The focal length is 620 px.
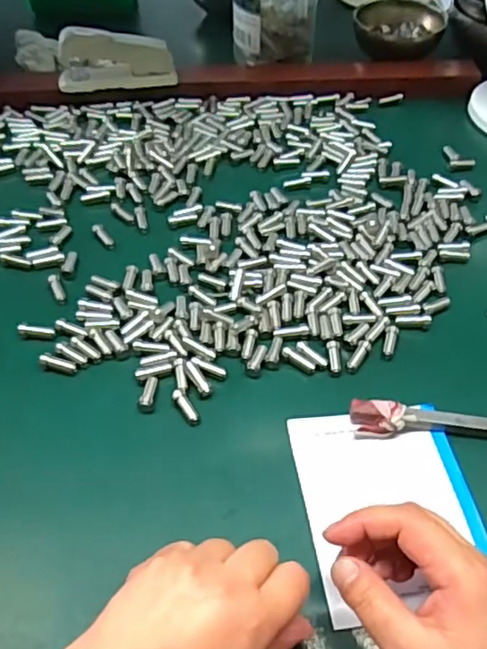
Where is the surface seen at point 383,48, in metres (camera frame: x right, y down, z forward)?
(0.170, -0.332, 0.769)

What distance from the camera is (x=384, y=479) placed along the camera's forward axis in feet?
1.301

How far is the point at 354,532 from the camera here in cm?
30.3

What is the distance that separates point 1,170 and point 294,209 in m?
0.295

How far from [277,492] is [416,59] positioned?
62.5cm

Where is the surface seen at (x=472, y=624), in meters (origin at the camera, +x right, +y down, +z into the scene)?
(0.103, 0.135, 0.268)

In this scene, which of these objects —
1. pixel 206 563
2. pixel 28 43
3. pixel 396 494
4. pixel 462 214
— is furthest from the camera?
pixel 28 43

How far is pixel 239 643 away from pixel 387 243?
1.241 feet

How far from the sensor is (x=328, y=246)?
0.545 m

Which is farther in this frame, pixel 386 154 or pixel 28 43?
pixel 28 43

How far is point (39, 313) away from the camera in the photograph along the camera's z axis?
493 mm

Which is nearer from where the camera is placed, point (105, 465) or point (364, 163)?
point (105, 465)

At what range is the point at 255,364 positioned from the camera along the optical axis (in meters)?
0.454

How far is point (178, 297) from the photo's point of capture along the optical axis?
1.650ft

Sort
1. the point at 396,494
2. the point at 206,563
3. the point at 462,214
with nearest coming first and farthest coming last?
1. the point at 206,563
2. the point at 396,494
3. the point at 462,214

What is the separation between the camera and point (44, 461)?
41.2 centimetres

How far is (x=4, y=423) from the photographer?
1.415ft

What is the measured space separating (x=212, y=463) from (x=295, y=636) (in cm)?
13.3

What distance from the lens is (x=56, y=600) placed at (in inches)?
13.38

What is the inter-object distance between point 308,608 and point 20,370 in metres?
0.267

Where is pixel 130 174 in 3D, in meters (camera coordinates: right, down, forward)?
(-0.111, -0.146, 0.620)

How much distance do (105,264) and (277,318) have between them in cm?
16.0
